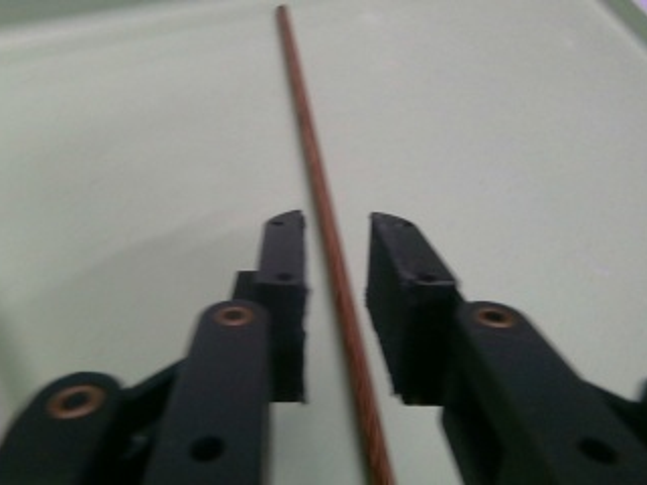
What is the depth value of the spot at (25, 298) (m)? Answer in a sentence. From the lens, the spot at (25, 298) is about 0.112 metres away.
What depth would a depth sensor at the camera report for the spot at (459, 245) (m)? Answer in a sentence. Along the camera's viewing axis, the spot at (459, 245) is 0.171 metres out.
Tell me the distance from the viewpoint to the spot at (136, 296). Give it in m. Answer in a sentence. The distance between the lens and the spot at (136, 296) is 0.122 metres.
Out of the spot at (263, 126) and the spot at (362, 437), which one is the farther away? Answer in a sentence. For the spot at (263, 126) versus the spot at (362, 437), the deeper object is the spot at (263, 126).
